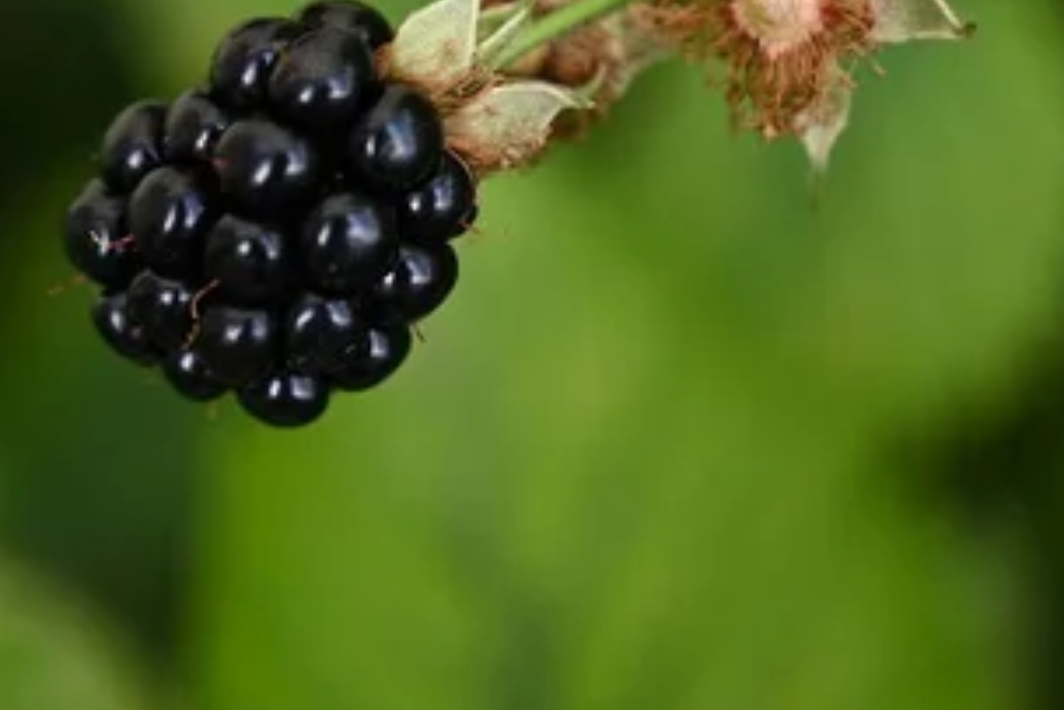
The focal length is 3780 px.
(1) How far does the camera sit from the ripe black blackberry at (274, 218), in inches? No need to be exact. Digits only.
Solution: 7
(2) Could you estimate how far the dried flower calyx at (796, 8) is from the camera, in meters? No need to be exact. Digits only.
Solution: 0.18
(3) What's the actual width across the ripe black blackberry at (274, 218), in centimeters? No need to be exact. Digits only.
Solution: 2
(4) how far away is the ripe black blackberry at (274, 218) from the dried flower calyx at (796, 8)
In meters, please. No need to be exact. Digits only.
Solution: 0.03
